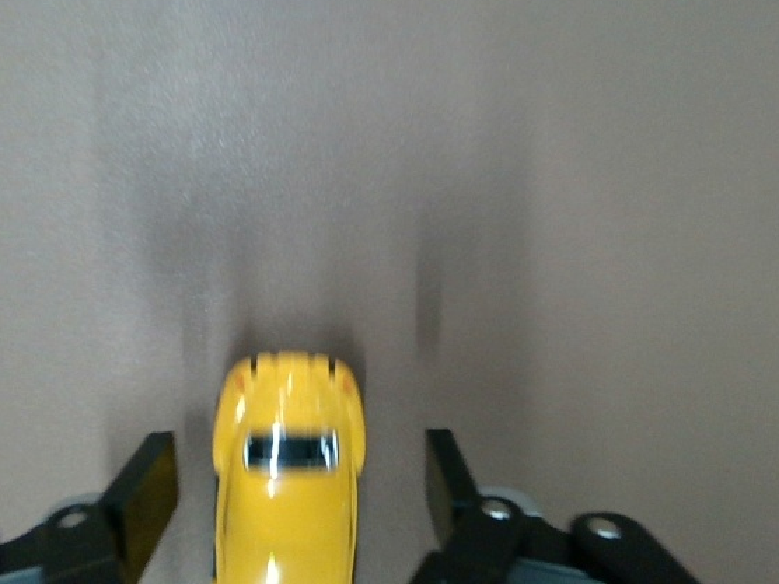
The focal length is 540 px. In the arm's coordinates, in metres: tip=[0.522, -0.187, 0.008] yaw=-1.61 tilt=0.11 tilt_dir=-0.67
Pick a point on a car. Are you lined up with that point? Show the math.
Car: pixel (289, 465)
Where the gripper would land: (302, 447)
Error right in the picture ≈ -0.003 m
Error up in the picture ≈ 0.006 m, ignoring height (the point only appears below the landing spot because of the viewpoint)
Picture right, in the arm's axes = (cos(yaw), sin(yaw)) = (cos(-1.61), sin(-1.61)) = (-0.039, -0.999)
Picture up, in the arm's axes = (-sin(yaw), cos(yaw)) = (0.999, -0.039)
Move = error right × picture right + error up × picture up = -0.003 × (-0.039, -0.999) + 0.006 × (0.999, -0.039) = (0.006, 0.003) m
Goal = tip + move = (0.522, -0.187) + (0.006, 0.003) = (0.528, -0.184) m
Length of the move = √(0.006² + 0.003²) = 0.007 m
Lined up (within 0.02 m)? 0.007 < 0.02, so yes
